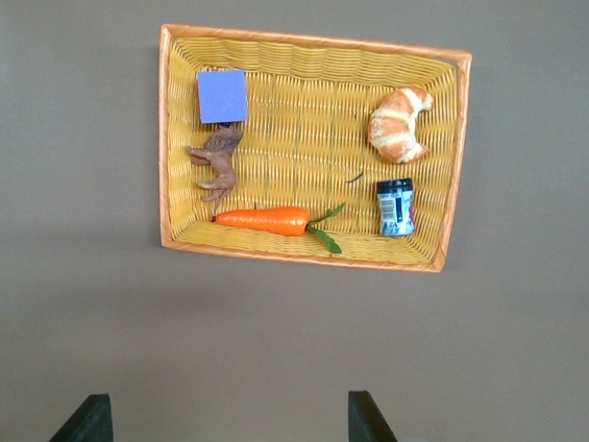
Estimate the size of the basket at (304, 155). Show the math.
Actual size ≈ 39.4 cm
Edge pixels: (159, 136), (460, 162)
Size in the image = sqrt((460 - 159)^2 + (162 - 136)^2) = 302 px
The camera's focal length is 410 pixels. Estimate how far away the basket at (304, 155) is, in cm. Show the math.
Distance = focal length * actual size / size in the image = 410 * 39.4 / 302 = 53.5 cm
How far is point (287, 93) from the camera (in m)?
0.566
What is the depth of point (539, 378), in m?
0.647
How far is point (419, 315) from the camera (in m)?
0.628
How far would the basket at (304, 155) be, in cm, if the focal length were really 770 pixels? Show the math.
Distance = focal length * actual size / size in the image = 770 * 39.4 / 302 = 100.5 cm
